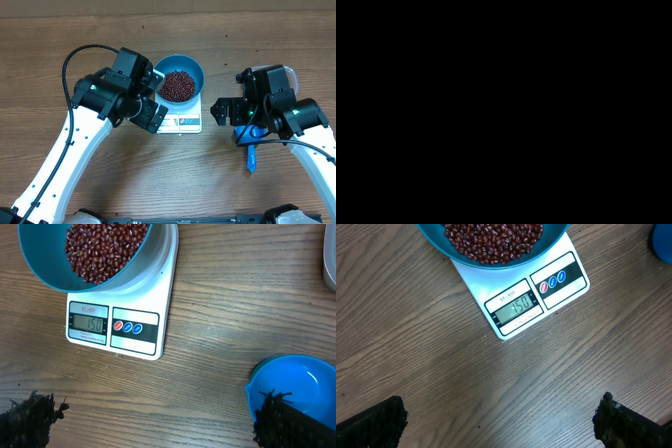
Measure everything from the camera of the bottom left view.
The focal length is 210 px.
| left/right shift for the display located at [88, 324] | Left: 10.2 centimetres |
| forward distance from the jaw tips along the approach axis to the display located at [88, 324] | 21.1 centimetres |
